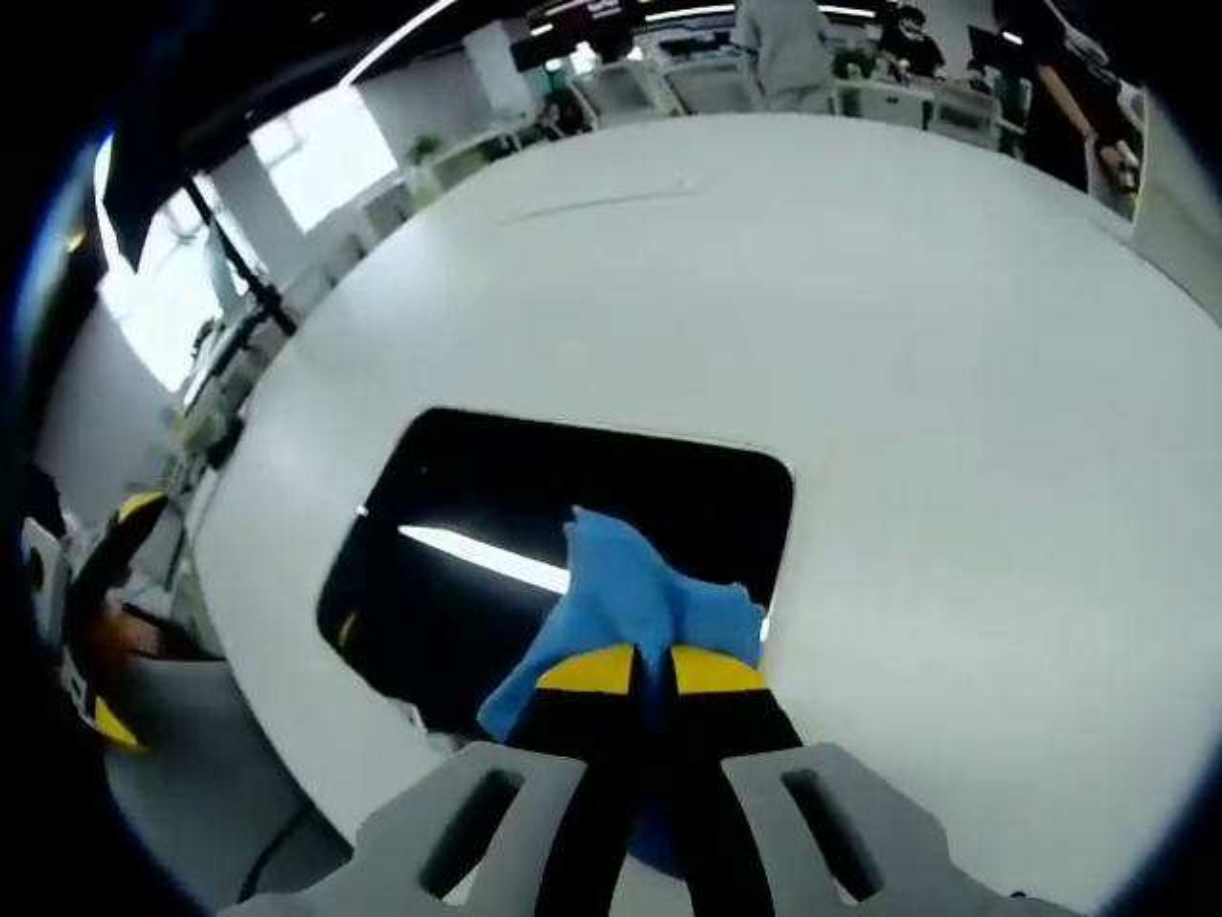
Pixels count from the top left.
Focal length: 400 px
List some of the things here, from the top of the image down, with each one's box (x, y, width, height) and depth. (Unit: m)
office chair: [361, 183, 53, 58], 3.192 m
office chair: [323, 233, 46, 52], 3.228 m
black glossy tablet: [319, 409, 473, 327], 0.169 m

